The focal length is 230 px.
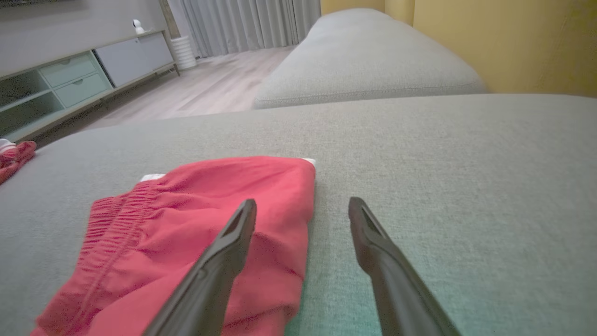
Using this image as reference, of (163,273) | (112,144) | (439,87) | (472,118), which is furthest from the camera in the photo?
(439,87)

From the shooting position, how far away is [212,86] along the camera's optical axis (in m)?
2.085

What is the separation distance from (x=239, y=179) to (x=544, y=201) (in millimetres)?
216

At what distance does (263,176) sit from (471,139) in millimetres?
205

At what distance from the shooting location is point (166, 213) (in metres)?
0.143

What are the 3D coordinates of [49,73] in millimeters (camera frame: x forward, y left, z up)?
(1491, 1731, 784)

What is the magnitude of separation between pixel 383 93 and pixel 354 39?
42.5 cm

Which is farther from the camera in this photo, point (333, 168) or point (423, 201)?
point (333, 168)

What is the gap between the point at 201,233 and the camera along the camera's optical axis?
131mm

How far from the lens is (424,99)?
32.2 cm

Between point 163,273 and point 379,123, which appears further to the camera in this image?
point 379,123

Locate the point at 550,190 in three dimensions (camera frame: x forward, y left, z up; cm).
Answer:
(16.1, -18.6, -0.3)

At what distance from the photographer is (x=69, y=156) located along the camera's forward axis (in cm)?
35.4

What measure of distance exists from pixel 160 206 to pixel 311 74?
52.9 centimetres

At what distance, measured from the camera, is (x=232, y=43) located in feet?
11.042

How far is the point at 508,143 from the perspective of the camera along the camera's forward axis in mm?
209

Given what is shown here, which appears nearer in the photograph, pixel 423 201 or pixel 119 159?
pixel 423 201

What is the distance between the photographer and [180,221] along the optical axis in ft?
0.457

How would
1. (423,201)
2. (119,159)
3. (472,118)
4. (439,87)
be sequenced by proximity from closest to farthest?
(423,201) → (472,118) → (119,159) → (439,87)

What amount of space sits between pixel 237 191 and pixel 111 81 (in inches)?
98.87

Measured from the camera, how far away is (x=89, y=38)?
6.469 feet

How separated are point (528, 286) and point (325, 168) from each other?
155mm

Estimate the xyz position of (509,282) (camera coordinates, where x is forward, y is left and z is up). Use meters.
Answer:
(0.121, -0.115, -0.052)
